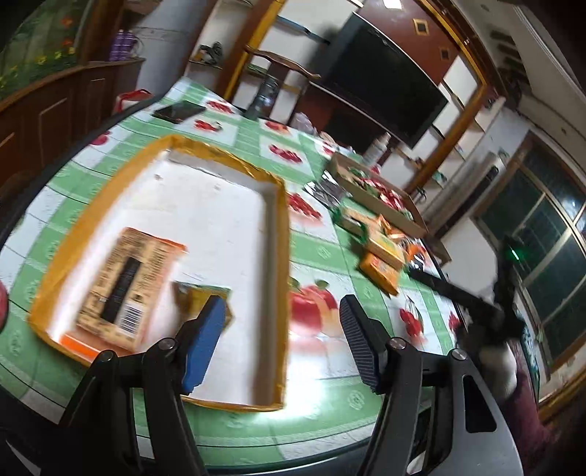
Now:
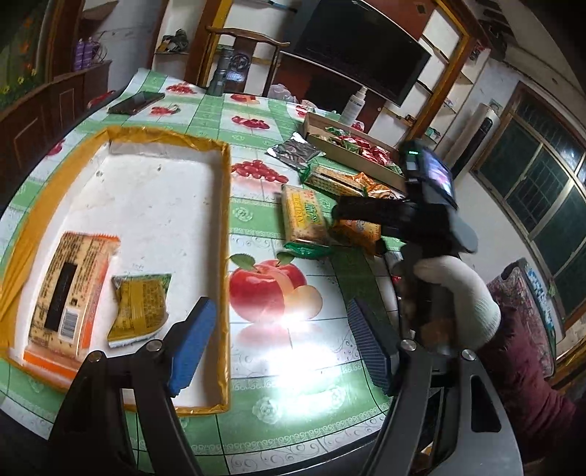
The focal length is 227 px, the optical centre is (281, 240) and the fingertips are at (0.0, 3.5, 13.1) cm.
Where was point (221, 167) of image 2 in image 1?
[273, 199]
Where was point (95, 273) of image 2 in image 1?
[161, 275]
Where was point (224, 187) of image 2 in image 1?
[280, 219]
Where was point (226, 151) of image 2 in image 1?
[282, 186]
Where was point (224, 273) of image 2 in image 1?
[286, 296]
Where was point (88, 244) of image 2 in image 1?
[154, 245]
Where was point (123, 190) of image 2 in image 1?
[184, 201]
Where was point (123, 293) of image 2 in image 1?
[193, 299]
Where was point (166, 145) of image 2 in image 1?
[225, 167]
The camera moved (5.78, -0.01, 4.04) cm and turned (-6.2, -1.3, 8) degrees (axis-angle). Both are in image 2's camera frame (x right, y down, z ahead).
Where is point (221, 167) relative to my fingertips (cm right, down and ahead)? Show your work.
Match in image 1: (273, 199)
Lens distortion: too large to triangulate
Estimated depth ≈ 27.9 cm
Right of the camera ≈ -8.0 cm
Down from the camera ≈ -9.7 cm
Offset = (right, down, depth) - fingertips = (-8.0, -9.7, 27.9) - (0.0, 3.5, 13.1) = (-8.0, -13.2, 14.8) cm
Is that point where the fingertips would close? no
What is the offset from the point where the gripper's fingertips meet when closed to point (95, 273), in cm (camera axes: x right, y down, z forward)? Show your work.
Match in image 1: (161, 275)
Lens distortion: too large to triangulate
Estimated depth ≈ 12.9 cm
Right of the camera ≈ -14.4 cm
Down from the camera ≈ 2.5 cm
Offset = (right, down, depth) - fingertips = (-14.4, 2.5, 12.9) - (0.0, 3.5, 13.1) = (-14.4, -1.0, -0.2) cm
Is that point where the fingertips would close? no
